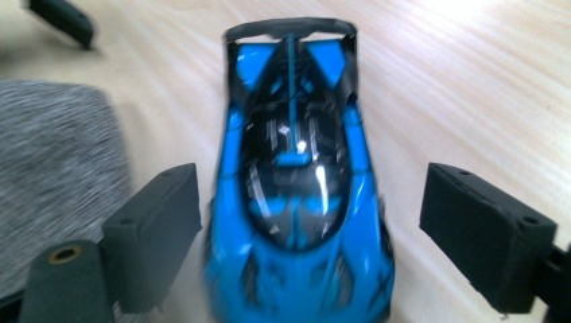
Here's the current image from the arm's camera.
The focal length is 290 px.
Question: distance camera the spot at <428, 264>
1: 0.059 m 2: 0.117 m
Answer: 2

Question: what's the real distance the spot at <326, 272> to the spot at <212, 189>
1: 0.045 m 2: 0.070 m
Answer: 2

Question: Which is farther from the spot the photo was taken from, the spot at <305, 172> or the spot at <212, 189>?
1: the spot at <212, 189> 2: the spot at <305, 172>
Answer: 1

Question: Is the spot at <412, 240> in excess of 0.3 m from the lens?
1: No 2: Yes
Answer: 1

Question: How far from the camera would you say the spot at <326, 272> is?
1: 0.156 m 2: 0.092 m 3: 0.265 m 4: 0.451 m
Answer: 2

